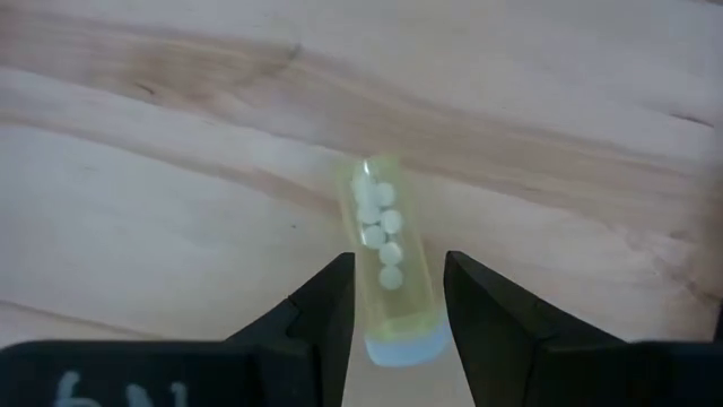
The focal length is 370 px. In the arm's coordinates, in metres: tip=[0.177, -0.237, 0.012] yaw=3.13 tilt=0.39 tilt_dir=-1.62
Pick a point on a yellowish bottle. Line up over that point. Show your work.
Yellowish bottle: at (389, 266)
Going straight down, the gripper lands at: (398, 259)
Error right in the picture ≈ -0.003 m
Error up in the picture ≈ -0.002 m
Picture right, in the arm's axes = (cos(yaw), sin(yaw)) = (cos(3.13), sin(3.13)) = (-1.000, 0.012)
Picture up, in the arm's axes = (-sin(yaw), cos(yaw)) = (-0.012, -1.000)
Move = error right × picture right + error up × picture up = -0.003 × (-1.000, 0.012) + (-0.002) × (-0.012, -1.000) = (0.003, 0.002) m
Goal = tip + move = (0.177, -0.237) + (0.003, 0.002) = (0.180, -0.235) m
Distance to move = √(0.003² + 0.002²) = 0.004 m
Lined up before the move (within 0.02 m)? 0.004 < 0.02, so yes
